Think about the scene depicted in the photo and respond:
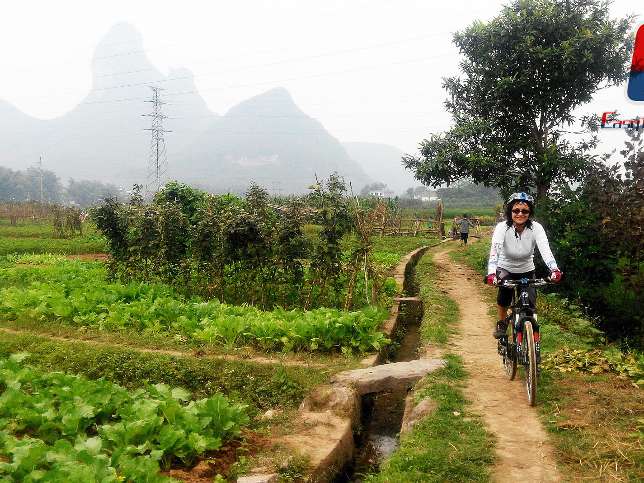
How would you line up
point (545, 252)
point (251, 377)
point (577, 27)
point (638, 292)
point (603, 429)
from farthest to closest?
point (577, 27) > point (638, 292) > point (251, 377) > point (545, 252) > point (603, 429)

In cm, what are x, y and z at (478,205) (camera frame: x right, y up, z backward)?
(2290, 522, -6737)

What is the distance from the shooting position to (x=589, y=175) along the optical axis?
8713 millimetres

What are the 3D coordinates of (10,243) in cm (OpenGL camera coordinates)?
(-1250, -8, -1927)

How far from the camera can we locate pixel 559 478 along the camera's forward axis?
117 inches

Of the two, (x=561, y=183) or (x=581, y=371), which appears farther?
(x=561, y=183)

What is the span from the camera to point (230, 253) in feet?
26.6

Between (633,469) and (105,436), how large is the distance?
365cm

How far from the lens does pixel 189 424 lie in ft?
11.5

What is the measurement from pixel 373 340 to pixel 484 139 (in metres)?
6.77

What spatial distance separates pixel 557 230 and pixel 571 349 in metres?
4.35

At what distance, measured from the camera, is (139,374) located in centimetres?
556

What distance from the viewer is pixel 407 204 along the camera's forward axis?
63697mm

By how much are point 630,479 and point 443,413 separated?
1.50 metres

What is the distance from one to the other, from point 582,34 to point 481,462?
9.13 meters

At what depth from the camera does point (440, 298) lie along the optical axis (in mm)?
9401

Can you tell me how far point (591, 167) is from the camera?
30.5 feet

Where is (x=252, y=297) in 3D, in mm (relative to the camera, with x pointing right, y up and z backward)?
(-1184, -951, -8023)

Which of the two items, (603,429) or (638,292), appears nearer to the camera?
(603,429)

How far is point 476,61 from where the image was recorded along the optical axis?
10.8 metres

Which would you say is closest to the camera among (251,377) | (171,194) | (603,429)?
(603,429)

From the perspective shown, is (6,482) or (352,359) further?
(352,359)

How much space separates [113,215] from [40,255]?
907cm
